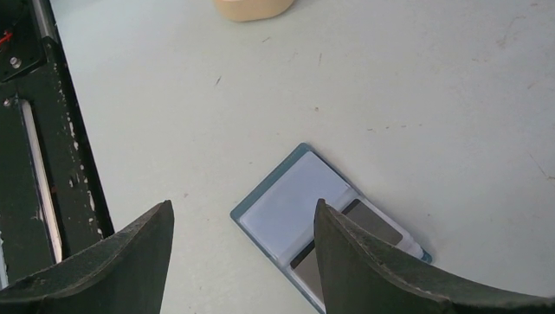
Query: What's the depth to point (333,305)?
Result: 117 millimetres
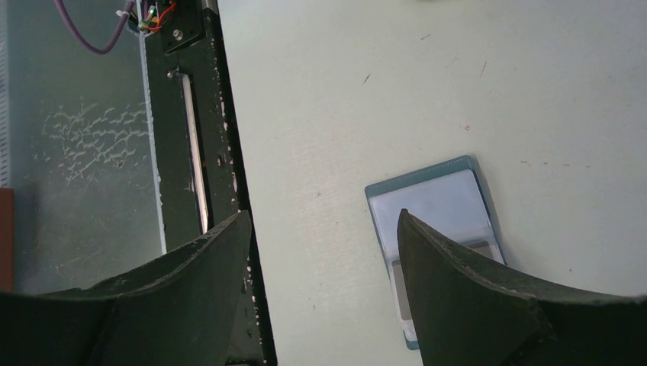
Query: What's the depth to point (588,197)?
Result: 267 millimetres
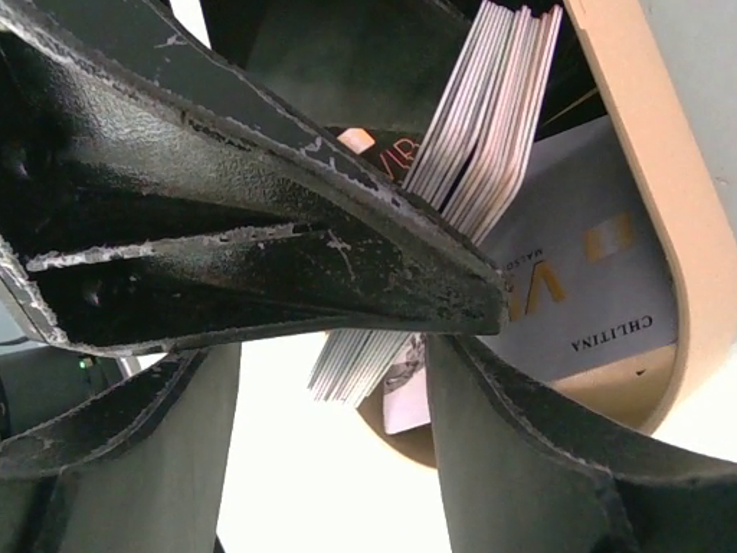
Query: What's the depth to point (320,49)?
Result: 144 millimetres
